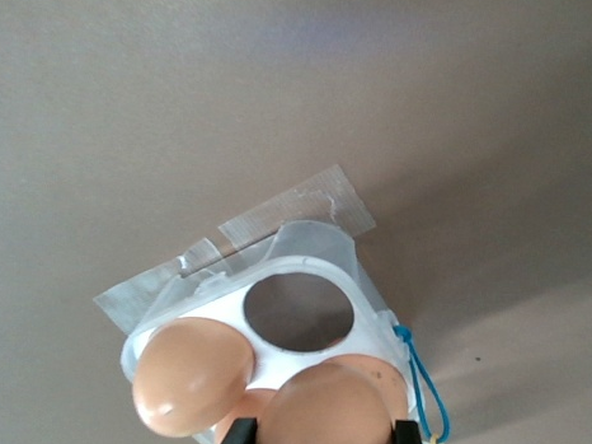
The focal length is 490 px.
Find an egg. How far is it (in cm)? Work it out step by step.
Location: (197, 361)
Endpoints: (162, 433), (218, 322)
Span in pixels = √((218 − 162)² + (433 − 322)²) = 124 px
Actual span ≈ 4.4 cm
Depth = focal length × actual span / span in pixels = 490 × 4.4 / 124 = 17.4 cm
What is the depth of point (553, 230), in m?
0.196
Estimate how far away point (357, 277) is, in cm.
18.5
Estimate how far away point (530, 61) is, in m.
0.161
